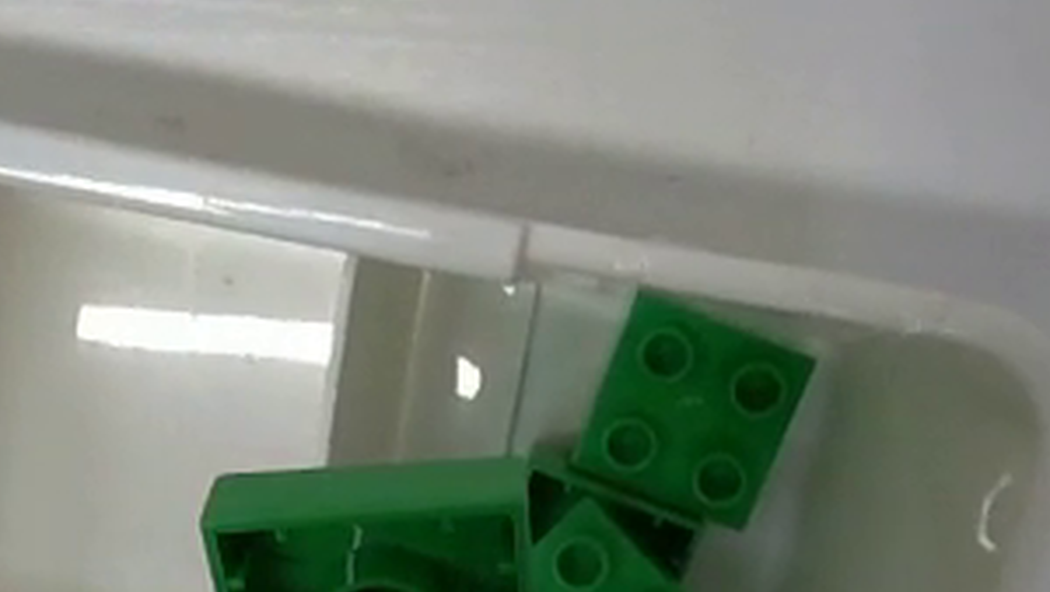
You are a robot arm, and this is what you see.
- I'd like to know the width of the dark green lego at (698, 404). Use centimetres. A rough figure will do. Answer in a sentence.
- To grasp the dark green lego at (698, 404), the gripper must open about 3 cm.
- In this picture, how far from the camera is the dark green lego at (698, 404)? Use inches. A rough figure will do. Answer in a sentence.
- The range from the camera to the dark green lego at (698, 404) is 9 in.
